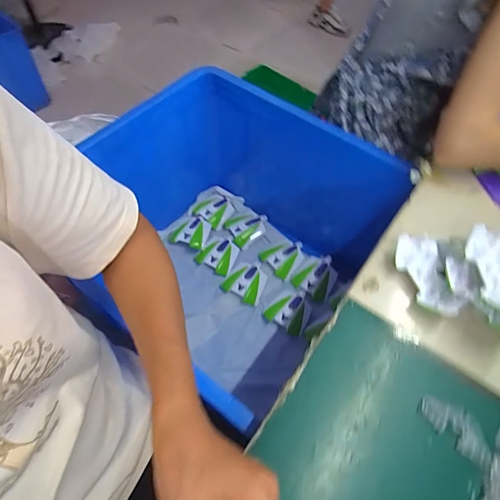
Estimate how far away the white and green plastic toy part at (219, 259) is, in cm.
89.2
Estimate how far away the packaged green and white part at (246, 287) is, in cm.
85.2
